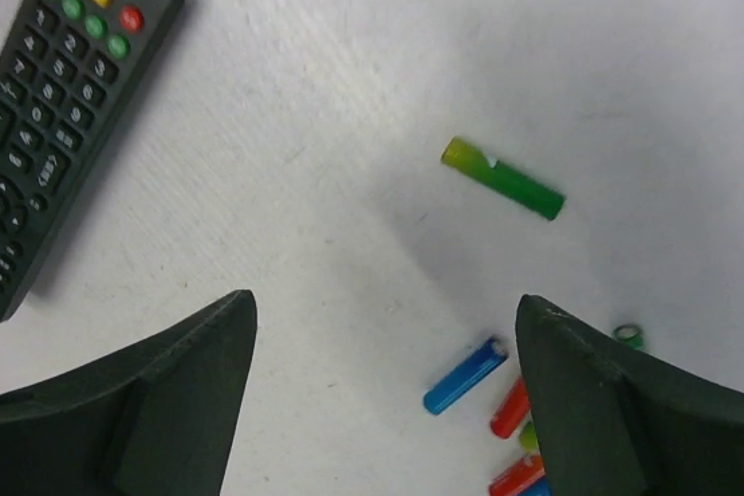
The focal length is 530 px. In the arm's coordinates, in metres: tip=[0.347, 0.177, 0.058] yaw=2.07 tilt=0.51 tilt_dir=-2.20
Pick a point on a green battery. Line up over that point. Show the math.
Green battery: pixel (464, 156)
Spot straight below the gripper: (420, 233)
Error right in the image: about 0.015 m
Error up in the image: about 0.032 m
Image right, in the arm's axes = (cos(yaw), sin(yaw)) = (cos(2.07), sin(2.07)) = (-0.479, 0.878)
Image up, in the arm's axes = (-sin(yaw), cos(yaw)) = (-0.878, -0.479)
Move = error right * image right + error up * image up = 0.015 * (-0.479, 0.878) + 0.032 * (-0.878, -0.479) = (-0.035, -0.002) m
Goal = tip + move = (0.347, 0.177) + (-0.035, -0.002) = (0.312, 0.175) m
Length of the move = sqrt((-0.035)^2 + (-0.002)^2) = 0.035 m
Already lined up (within 0.02 m)? 0.035 >= 0.02, so no
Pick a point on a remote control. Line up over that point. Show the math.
Remote control: pixel (97, 14)
Spot straight below the gripper: (420, 233)
Error right in the image: about -0.111 m
Error up in the image: about 0.076 m
Image right, in the arm's axes = (cos(yaw), sin(yaw)) = (cos(2.07), sin(2.07)) = (-0.479, 0.878)
Image up, in the arm's axes = (-sin(yaw), cos(yaw)) = (-0.878, -0.479)
Move = error right * image right + error up * image up = -0.111 * (-0.479, 0.878) + 0.076 * (-0.878, -0.479) = (-0.014, -0.134) m
Goal = tip + move = (0.347, 0.177) + (-0.014, -0.134) = (0.333, 0.043) m
Length of the move = sqrt((-0.014)^2 + (-0.134)^2) = 0.135 m
Already lined up (within 0.02 m)? 0.135 >= 0.02, so no
